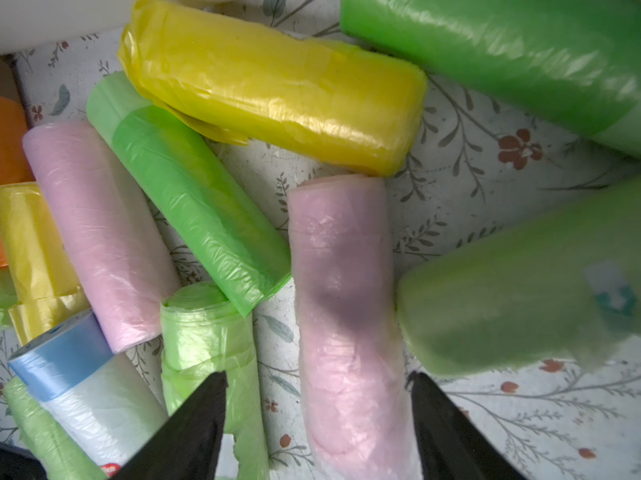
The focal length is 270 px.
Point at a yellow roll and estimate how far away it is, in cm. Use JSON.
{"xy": [325, 99], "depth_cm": 11.5}
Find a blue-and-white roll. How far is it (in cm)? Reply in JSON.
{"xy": [85, 384], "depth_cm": 15.6}
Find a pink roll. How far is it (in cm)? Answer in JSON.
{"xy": [117, 252], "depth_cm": 16.0}
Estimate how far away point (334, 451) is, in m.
0.13
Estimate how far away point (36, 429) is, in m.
0.19
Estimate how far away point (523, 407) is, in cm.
15.0
